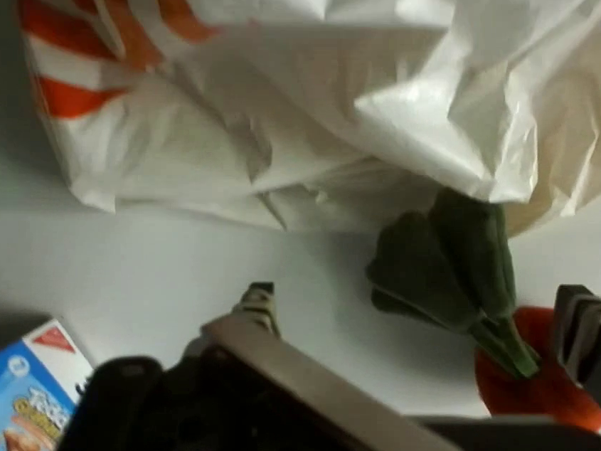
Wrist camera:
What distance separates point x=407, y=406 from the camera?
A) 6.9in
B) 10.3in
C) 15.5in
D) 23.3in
C
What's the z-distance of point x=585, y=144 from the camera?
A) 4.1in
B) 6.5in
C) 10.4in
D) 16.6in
C
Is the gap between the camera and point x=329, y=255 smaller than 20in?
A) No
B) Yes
B
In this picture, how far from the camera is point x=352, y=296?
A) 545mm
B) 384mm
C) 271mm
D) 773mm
B
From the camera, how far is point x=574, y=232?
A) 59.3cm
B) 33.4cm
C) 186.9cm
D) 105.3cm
B
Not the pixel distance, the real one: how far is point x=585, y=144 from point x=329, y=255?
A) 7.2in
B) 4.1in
A
